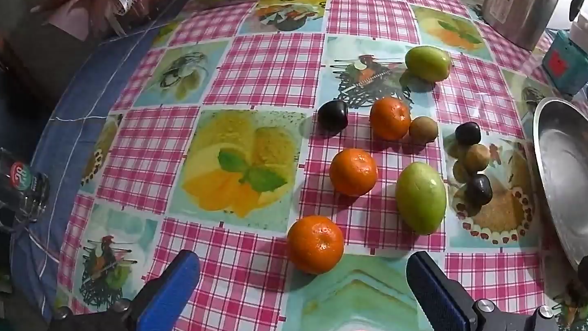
After rotating the image 180 degrees, would the large green fruit seen at (420, 193) be shown lower than the orange seen at (316, 243)? Format: JSON
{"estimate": "yes"}
If the arm slides the orange seen at (316, 243) to the right in the image, does that move it toward or away from the large green fruit seen at (420, 193)? Format: JSON
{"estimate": "toward"}
If y coordinates were measured upward from the bottom edge of the photo, which of the orange seen at (316, 243) or the large green fruit seen at (420, 193) would have the smaller y? Format: JSON
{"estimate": "the orange"}
Which way, left or right in the camera view, would the orange seen at (316, 243) need to slide to close the horizontal gap with the large green fruit seen at (420, 193)? Format: JSON
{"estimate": "right"}
